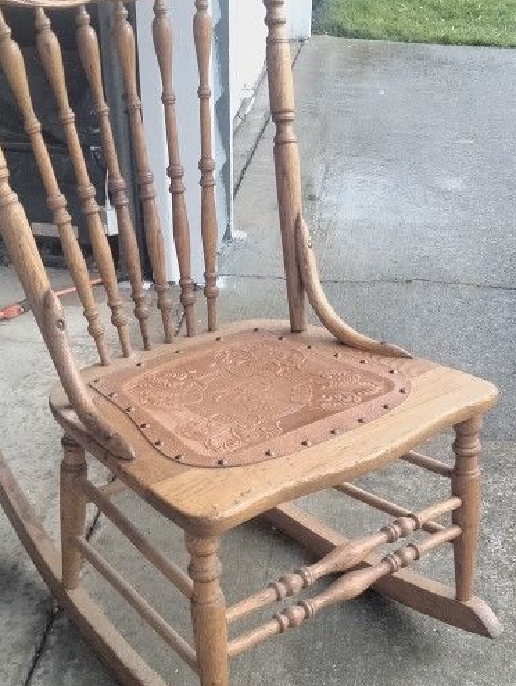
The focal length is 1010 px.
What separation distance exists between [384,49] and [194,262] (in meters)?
2.62

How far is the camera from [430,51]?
496 cm

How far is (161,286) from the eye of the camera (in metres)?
1.71

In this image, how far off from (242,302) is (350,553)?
1.35m

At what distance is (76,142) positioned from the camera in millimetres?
1575

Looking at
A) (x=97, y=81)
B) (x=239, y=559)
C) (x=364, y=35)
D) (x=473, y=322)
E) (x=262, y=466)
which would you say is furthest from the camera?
(x=364, y=35)

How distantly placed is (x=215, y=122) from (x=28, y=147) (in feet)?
1.86

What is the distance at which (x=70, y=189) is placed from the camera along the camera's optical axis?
294cm

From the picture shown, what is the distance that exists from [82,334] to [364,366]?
47.4 inches

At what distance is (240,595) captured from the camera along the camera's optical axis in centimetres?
182

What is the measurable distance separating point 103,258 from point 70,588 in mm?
576

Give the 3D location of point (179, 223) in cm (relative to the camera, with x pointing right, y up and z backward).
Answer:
(-13, 20, -169)

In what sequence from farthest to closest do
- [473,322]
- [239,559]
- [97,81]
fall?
[473,322] → [239,559] → [97,81]

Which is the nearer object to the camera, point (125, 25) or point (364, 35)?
point (125, 25)

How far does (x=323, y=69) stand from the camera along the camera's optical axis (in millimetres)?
4664

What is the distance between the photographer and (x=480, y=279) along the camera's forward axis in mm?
2949

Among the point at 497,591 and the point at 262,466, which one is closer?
the point at 262,466

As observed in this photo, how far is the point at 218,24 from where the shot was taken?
273 centimetres

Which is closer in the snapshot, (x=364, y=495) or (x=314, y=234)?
(x=364, y=495)

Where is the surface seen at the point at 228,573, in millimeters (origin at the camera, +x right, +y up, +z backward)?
(-56, -432, -1864)

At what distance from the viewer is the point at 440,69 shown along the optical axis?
472 cm

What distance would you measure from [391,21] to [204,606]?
449 cm

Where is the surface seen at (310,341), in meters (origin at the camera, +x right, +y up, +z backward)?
(0.09, 0.00, -1.70)
